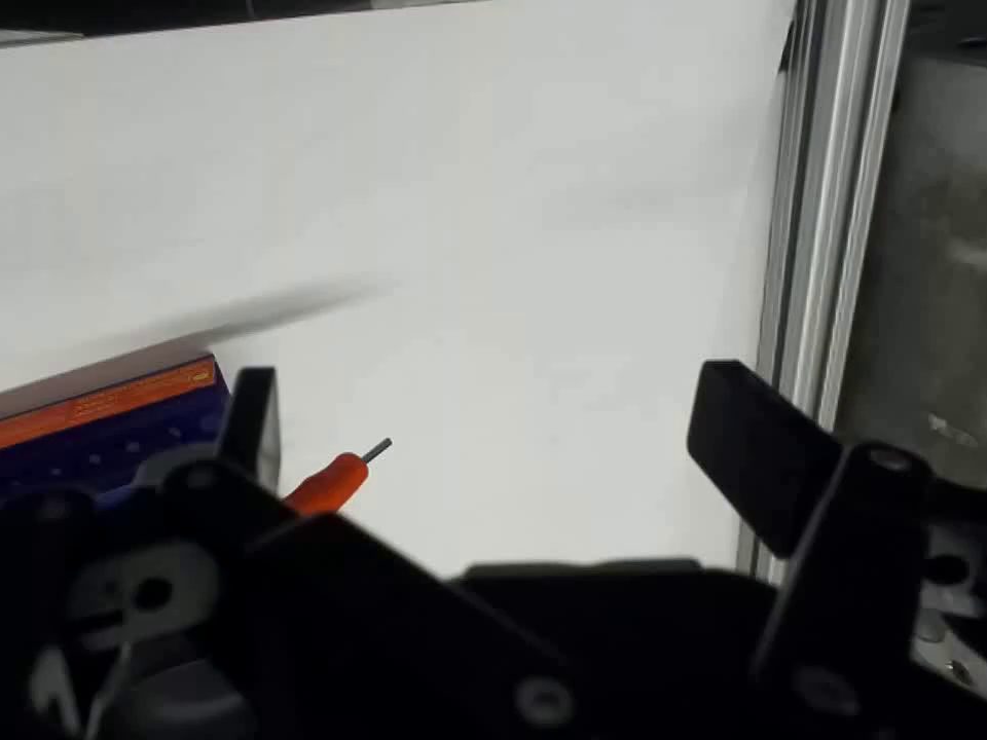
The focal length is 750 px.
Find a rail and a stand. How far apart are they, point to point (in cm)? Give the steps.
Rail: at (824, 206), depth ≈ 53.2 cm
Stand: at (38, 452), depth ≈ 43.1 cm
Gap across the image ≈ 53.3 cm
Depth gap = 53.2 − 43.1 = 10.1 cm
Total distance = √(gap across the image² + depth gap²) = √(53.3² + 10.1²) = 54.2 cm
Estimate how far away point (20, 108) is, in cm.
37.7
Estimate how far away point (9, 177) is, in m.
0.392
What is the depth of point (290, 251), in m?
0.460
